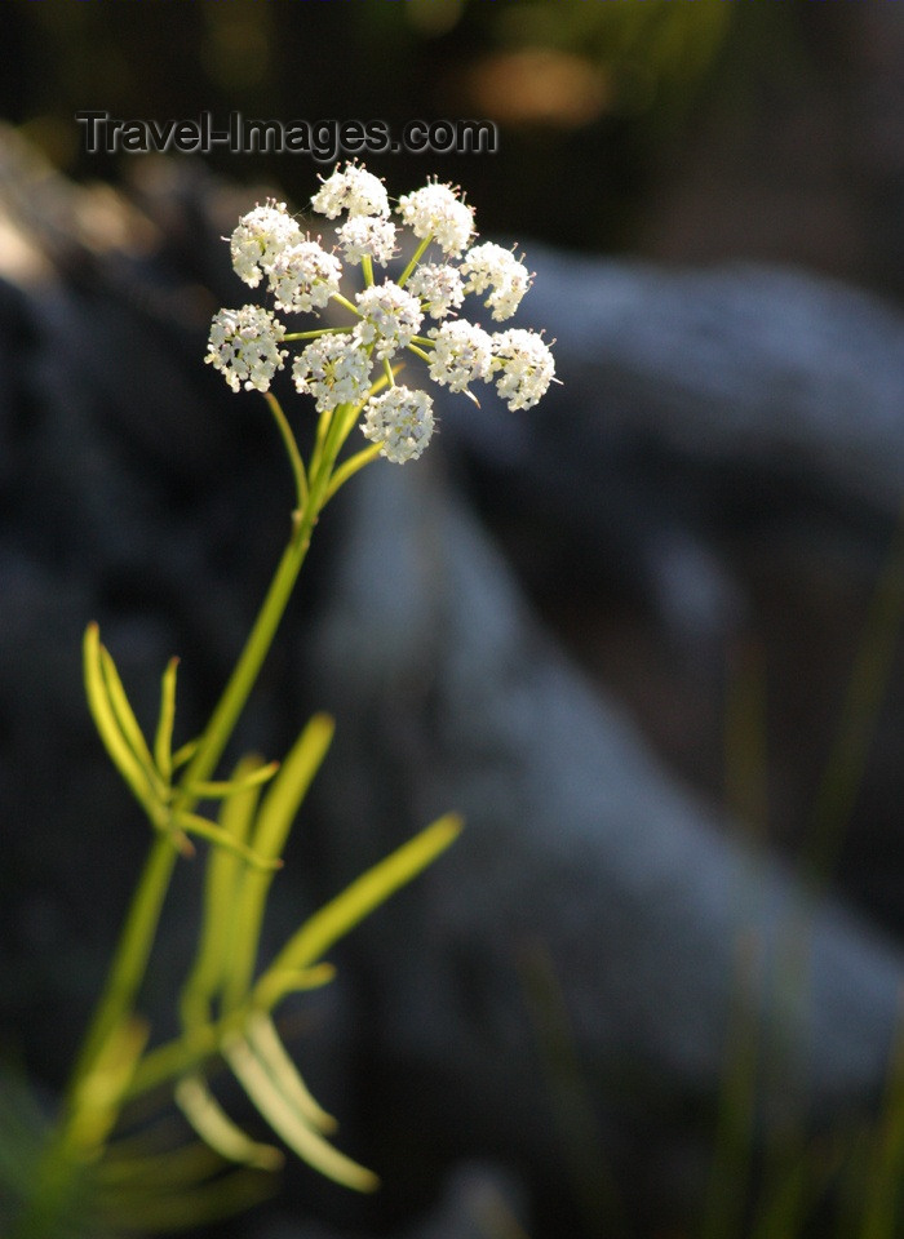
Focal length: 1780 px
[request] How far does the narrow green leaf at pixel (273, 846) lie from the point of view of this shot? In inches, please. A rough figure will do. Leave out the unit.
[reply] 11
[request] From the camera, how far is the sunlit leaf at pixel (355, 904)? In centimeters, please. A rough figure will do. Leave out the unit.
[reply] 28
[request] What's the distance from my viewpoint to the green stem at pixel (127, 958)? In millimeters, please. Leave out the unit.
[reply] 258
